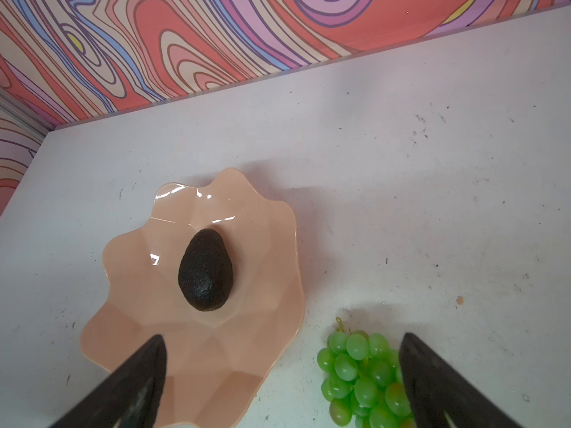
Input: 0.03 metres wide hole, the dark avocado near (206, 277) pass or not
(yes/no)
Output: No
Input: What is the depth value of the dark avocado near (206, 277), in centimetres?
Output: Around 27.1 centimetres
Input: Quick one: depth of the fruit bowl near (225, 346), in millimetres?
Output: Around 271 millimetres
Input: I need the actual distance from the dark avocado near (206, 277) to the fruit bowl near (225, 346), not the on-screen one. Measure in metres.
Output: Around 0.074 metres
